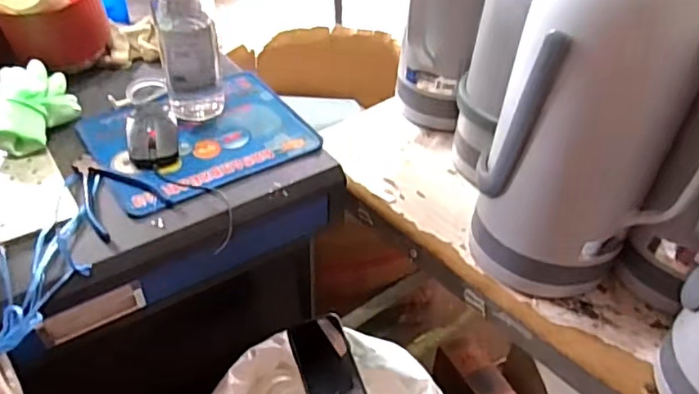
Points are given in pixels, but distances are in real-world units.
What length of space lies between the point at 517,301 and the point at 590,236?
0.10 m

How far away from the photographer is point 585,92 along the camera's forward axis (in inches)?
19.80

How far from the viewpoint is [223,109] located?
78.2cm

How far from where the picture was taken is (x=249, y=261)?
27.68 inches

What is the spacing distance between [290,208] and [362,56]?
0.92 meters

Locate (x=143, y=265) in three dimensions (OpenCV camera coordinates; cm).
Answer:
(-22.2, 7.4, 59.7)

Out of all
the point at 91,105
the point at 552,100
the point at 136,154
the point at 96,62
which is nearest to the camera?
the point at 552,100

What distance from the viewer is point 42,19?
2.483 feet

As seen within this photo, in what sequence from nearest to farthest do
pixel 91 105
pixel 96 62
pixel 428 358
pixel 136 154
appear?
1. pixel 136 154
2. pixel 91 105
3. pixel 96 62
4. pixel 428 358

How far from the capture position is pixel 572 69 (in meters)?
0.49

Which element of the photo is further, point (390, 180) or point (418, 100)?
point (418, 100)

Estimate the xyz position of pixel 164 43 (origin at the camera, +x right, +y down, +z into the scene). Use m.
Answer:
(-0.226, -0.187, 0.699)

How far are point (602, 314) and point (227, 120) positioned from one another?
0.51 metres

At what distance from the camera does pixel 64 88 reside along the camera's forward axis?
73.8cm

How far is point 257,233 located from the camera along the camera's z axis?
26.58 inches

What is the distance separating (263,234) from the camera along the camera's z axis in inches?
26.84

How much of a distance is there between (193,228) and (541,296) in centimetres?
39.6

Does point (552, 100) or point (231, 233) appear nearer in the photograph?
point (552, 100)

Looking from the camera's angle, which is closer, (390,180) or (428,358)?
(390,180)

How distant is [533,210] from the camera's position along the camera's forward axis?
0.60m

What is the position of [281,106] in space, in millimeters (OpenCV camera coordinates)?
(-93, -121, 778)

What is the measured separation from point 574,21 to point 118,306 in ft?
1.69

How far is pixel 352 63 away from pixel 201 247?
100.0 cm
